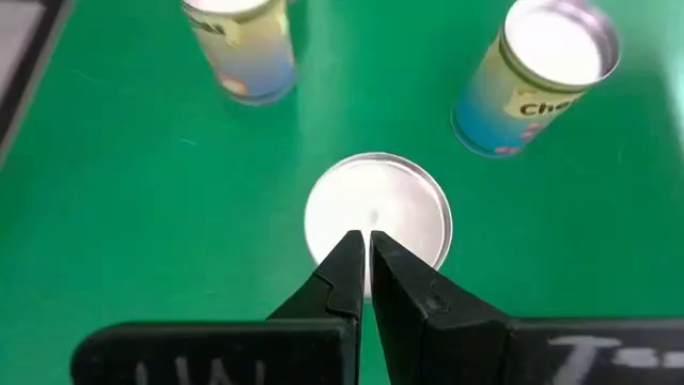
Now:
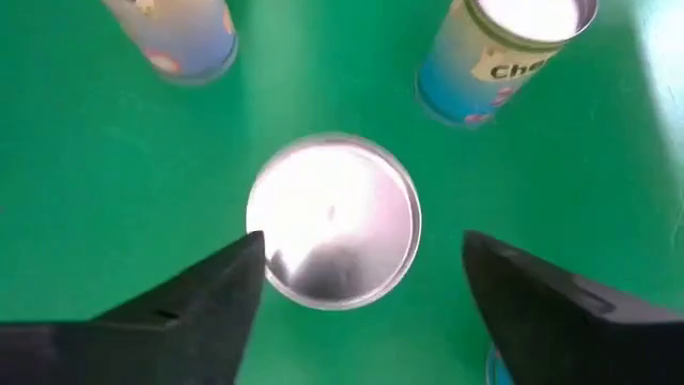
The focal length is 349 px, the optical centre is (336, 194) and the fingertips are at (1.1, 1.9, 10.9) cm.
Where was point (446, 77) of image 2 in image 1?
[479, 111]
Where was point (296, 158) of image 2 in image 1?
[348, 171]
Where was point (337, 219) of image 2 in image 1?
[379, 222]
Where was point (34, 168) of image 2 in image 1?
[115, 168]
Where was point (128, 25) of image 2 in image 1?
[211, 52]
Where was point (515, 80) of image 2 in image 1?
[543, 118]
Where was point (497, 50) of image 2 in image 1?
[526, 91]
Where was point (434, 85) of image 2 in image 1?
[468, 118]
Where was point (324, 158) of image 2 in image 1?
[371, 172]
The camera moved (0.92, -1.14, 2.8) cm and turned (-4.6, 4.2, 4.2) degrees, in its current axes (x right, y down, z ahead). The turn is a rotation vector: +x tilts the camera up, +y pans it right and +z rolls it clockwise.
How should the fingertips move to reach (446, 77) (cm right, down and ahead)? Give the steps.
In image 1: (479, 111)
Lens distortion: small
Corrected for the turn = (479, 111) rotated by (4.6, -4.2, -4.2) degrees = (446, 74)
Disparity in y = 74 - 77 = -3 px, too small to triangulate
Depth ≈ 22.2 cm
Right of the camera = (x - centre x) · depth / focal length = (446 - 336) · 22.2 / 349 = 7.0 cm
Down from the camera = (y - centre y) · depth / focal length = (77 - 194) · 22.2 / 349 = -7.4 cm
Offset = (right, down, depth) - fingertips = (7.0, -7.4, 22.2) - (1.1, 1.9, 10.9) = (5.9, -9.3, 11.3) cm
Is that point where the fingertips would close? no
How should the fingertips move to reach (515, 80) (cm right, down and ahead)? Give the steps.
In image 1: (543, 118)
Lens distortion: small
Corrected for the turn = (543, 118) rotated by (4.6, -4.2, -4.2) degrees = (507, 78)
Disparity in x = 507 - 515 = -8 px, too small to triangulate
Depth ≈ 19.9 cm
Right of the camera = (x - centre x) · depth / focal length = (515 - 336) · 19.9 / 349 = 10.2 cm
Down from the camera = (y - centre y) · depth / focal length = (80 - 194) · 19.9 / 349 = -6.5 cm
Offset = (right, down, depth) - fingertips = (10.2, -6.5, 19.9) - (1.1, 1.9, 10.9) = (9.1, -8.4, 9.0) cm
Is that point where the fingertips would close? no
